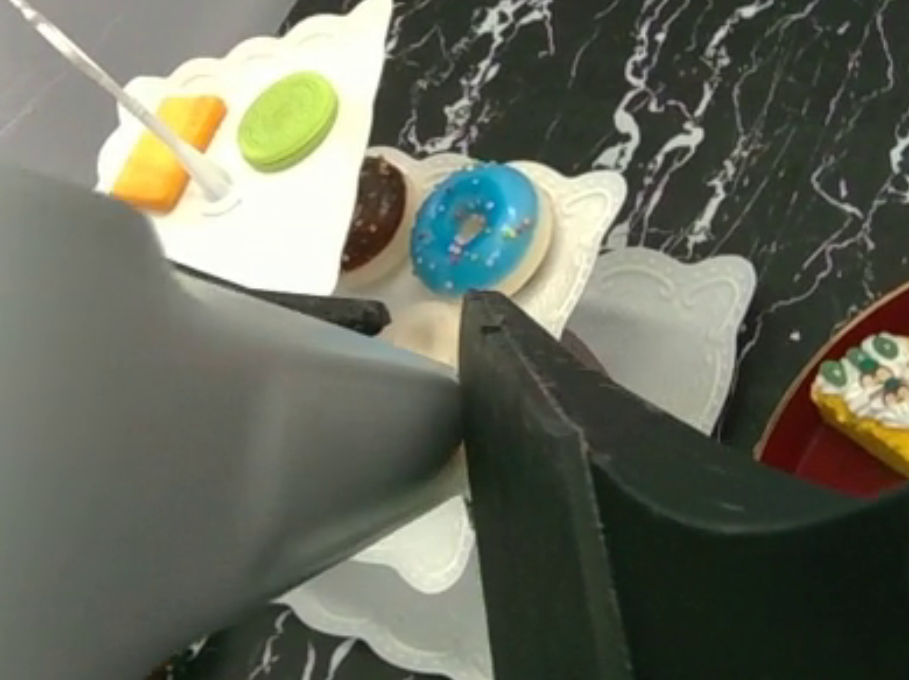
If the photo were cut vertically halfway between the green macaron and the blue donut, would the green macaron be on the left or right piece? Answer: left
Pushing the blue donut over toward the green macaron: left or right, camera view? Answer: left
